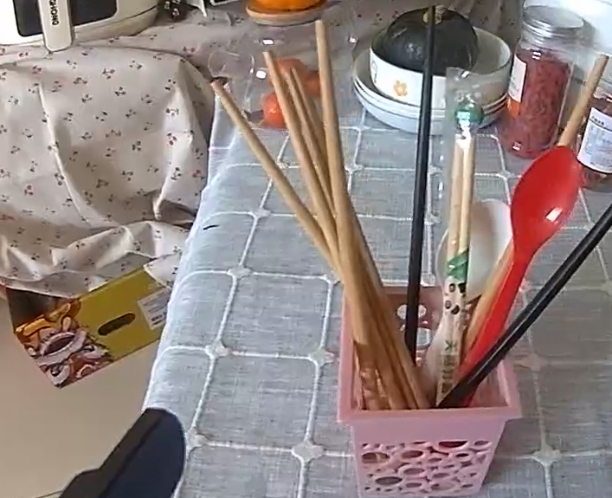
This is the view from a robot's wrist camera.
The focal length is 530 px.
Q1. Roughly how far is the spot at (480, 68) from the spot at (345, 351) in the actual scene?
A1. 404 mm

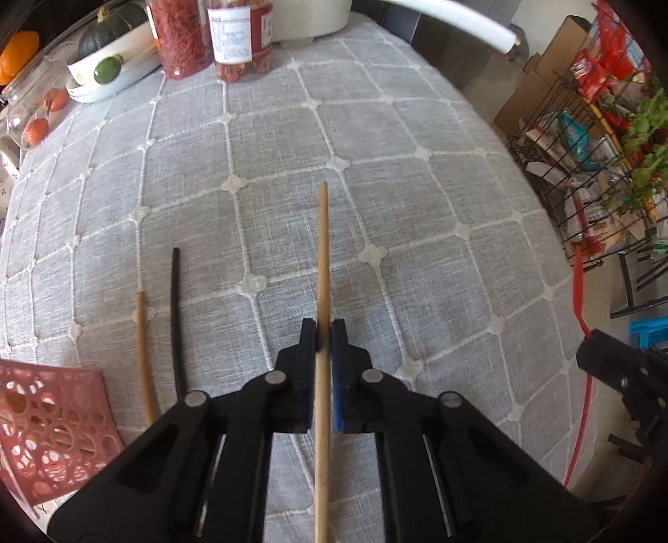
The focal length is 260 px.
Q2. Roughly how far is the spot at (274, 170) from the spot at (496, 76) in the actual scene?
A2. 1539 mm

